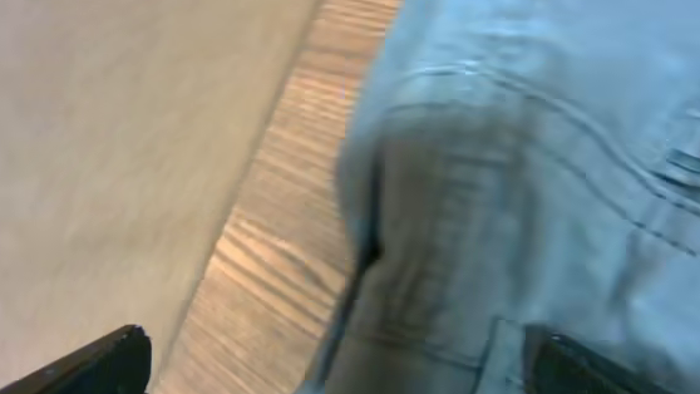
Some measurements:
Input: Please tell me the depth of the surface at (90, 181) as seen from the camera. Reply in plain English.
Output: In this image, the depth of the surface at (90, 181) is roughly 0.183m.
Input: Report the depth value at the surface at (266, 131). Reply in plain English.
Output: The surface at (266, 131) is at a depth of 0.250m.
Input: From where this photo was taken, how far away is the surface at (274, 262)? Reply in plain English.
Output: Relative to the camera, the surface at (274, 262) sits at a depth of 0.234m.
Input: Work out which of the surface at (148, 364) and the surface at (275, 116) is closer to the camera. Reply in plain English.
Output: When the surface at (148, 364) and the surface at (275, 116) are compared by distance to the camera, the closer is the surface at (148, 364).
